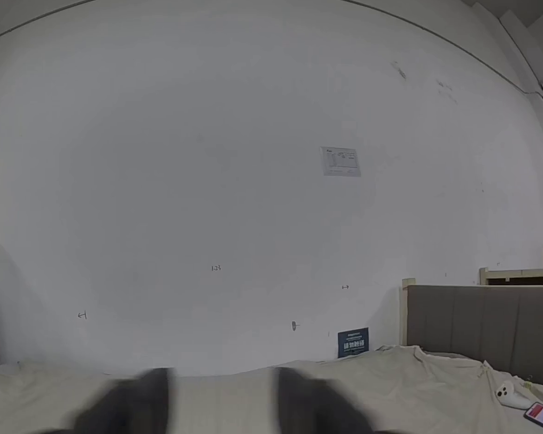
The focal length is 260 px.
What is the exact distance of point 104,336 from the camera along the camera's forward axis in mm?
918

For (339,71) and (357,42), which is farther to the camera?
(357,42)

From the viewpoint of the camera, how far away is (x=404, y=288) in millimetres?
1224

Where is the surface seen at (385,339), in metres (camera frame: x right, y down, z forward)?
(0.628, 0.610, 1.214)

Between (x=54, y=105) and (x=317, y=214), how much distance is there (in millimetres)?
1588

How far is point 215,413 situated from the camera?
0.60 meters

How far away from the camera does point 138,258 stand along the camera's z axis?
40.81 inches

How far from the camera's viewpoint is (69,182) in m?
1.03

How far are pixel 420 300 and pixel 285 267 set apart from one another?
66.6 centimetres

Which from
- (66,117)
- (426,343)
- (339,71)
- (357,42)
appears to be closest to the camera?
(426,343)

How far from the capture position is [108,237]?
1.02 meters

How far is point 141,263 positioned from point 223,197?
477 millimetres

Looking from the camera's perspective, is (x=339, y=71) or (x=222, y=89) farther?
(x=339, y=71)

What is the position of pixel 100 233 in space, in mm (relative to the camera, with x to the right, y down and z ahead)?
(-770, 55, 1019)

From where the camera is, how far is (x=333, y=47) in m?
1.59

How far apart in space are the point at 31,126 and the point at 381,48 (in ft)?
8.07

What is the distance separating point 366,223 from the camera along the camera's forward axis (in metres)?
1.33

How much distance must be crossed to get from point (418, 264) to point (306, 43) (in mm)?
1521

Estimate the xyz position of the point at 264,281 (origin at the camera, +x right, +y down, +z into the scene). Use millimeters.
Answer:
(-28, 283, 1141)

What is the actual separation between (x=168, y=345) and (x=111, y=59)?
1.64 m

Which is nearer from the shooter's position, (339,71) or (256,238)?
(256,238)

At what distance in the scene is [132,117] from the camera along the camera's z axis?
1.17m

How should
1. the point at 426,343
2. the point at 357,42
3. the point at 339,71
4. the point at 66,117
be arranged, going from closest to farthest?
the point at 426,343 → the point at 66,117 → the point at 339,71 → the point at 357,42
